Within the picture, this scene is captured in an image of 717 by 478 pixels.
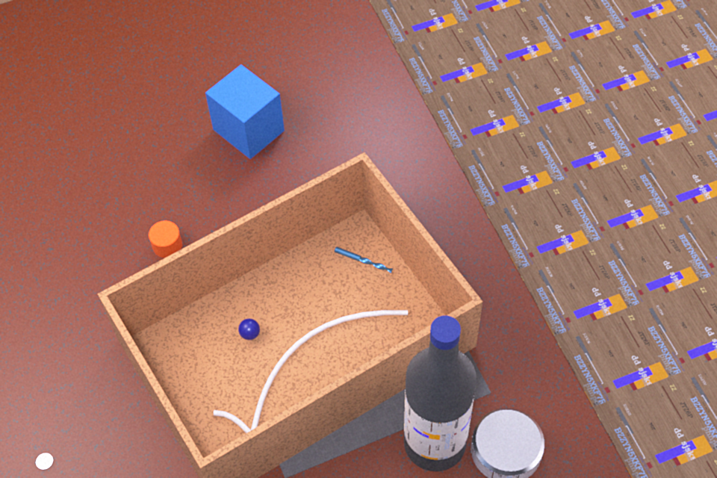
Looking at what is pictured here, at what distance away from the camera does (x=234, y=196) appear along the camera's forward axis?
5.257 feet

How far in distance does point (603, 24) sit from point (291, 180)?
49.41 inches

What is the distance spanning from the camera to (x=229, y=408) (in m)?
1.43

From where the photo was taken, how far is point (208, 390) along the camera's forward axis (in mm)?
1447

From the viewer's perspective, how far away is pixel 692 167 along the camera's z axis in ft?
7.88

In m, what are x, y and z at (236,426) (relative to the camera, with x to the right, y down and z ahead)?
(-0.150, 0.230, 1.421)

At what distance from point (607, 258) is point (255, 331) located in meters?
1.04

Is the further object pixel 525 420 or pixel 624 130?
pixel 624 130

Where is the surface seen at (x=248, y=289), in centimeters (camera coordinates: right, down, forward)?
(-14.5, 6.6, 152.1)

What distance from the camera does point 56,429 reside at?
1.43 metres

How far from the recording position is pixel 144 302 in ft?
4.74

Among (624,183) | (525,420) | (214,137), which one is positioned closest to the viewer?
(525,420)

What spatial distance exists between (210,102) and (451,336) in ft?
2.01

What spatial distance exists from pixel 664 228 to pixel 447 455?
1.14 metres

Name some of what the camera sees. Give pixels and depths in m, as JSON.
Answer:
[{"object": "box", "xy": [245, 111], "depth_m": 1.571}]

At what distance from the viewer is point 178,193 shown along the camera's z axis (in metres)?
1.61

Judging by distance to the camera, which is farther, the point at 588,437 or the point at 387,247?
the point at 387,247

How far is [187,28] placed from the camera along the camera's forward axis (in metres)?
1.76
